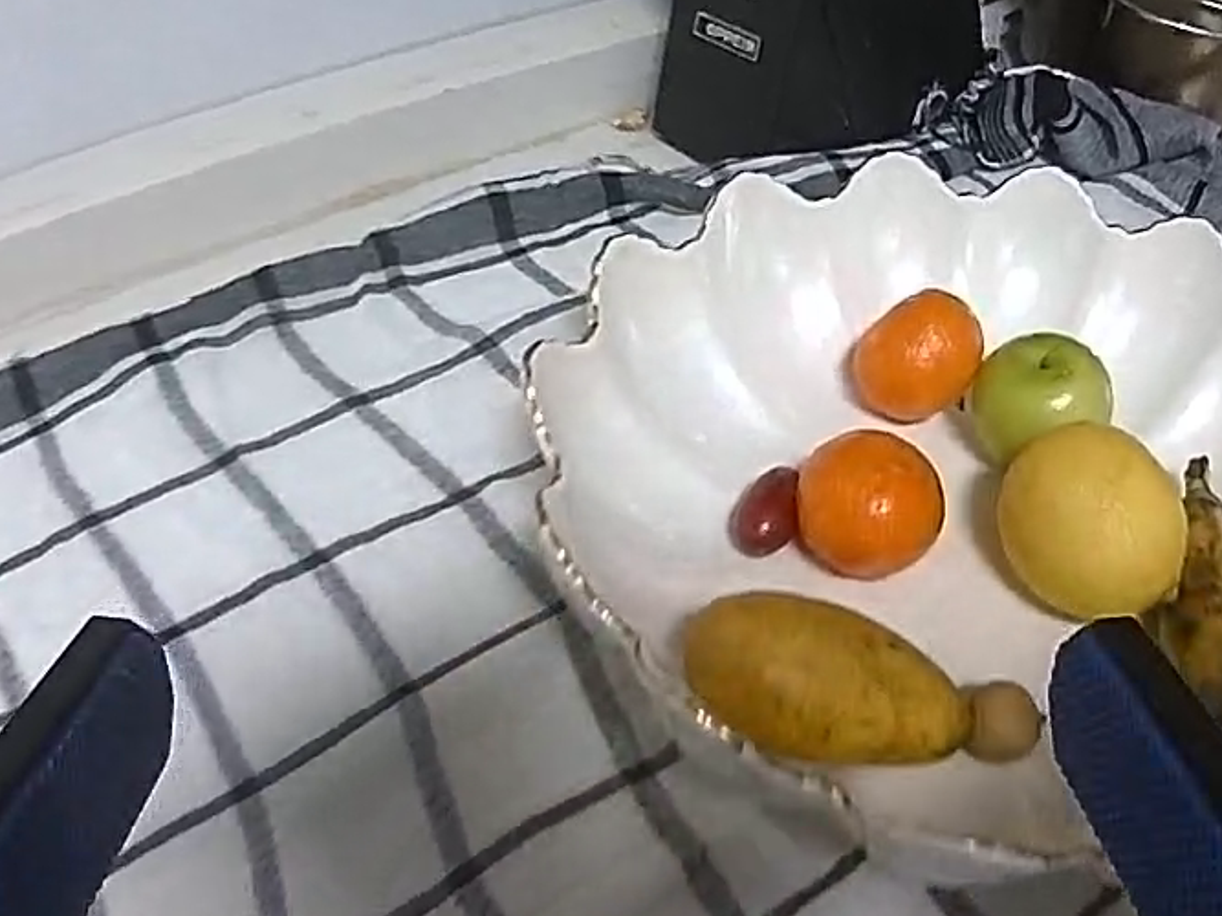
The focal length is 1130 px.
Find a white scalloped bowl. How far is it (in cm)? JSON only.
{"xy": [698, 378], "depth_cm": 38.2}
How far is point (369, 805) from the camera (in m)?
0.28
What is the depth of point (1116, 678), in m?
0.09
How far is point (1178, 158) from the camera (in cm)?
54.1
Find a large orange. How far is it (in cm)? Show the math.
Pixel: (872, 502)
Endpoints: (871, 429), (871, 577)
Size in the image = 577 - 429 = 148 px
Actual size ≈ 4.4 cm
Distance from the camera = focal length × actual size / size in the image = 1130 × 4.4 / 148 = 33.6 cm
